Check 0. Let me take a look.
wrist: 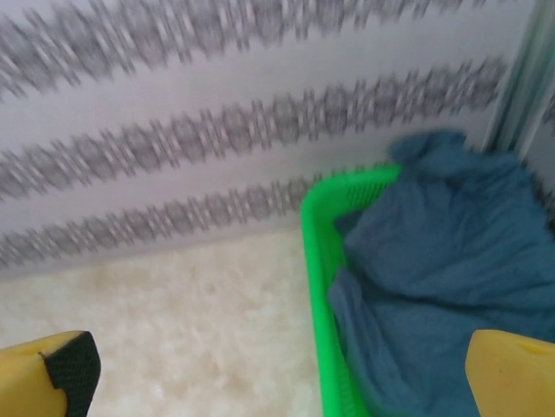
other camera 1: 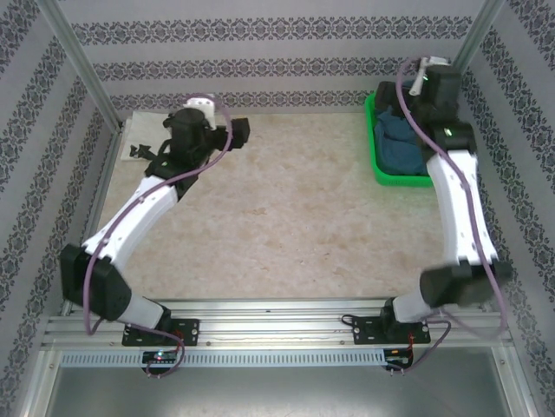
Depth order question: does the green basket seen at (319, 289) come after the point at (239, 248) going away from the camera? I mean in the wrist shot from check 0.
No

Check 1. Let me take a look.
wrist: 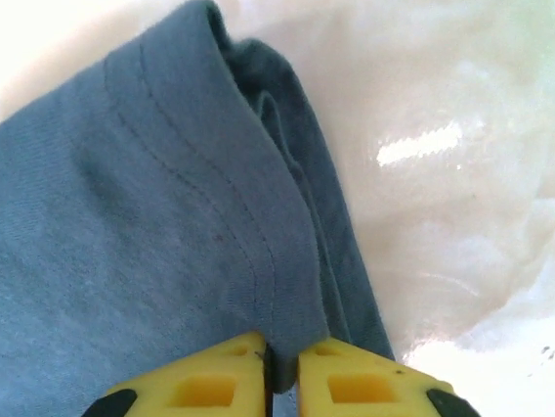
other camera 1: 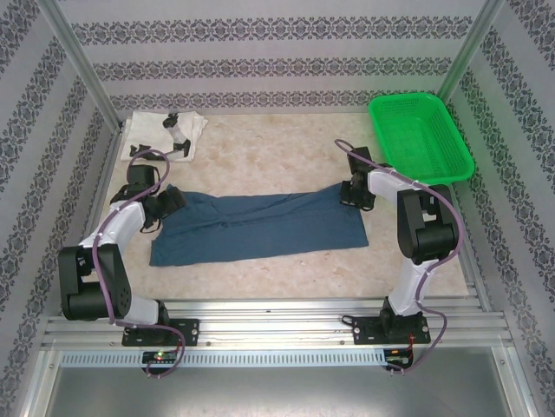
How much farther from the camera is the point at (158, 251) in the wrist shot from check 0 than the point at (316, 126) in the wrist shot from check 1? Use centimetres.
52.8 centimetres

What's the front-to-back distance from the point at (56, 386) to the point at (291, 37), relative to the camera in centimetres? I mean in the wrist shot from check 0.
30.3 centimetres

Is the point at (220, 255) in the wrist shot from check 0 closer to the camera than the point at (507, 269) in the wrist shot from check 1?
No

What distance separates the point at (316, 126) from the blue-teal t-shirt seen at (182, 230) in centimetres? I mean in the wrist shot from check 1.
4.1 centimetres

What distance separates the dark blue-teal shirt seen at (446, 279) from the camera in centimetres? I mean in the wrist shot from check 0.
44.5 centimetres

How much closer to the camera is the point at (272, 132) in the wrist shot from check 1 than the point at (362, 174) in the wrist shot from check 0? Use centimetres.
43.7 centimetres

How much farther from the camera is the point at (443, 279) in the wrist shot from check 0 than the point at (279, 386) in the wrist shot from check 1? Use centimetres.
36.4 centimetres

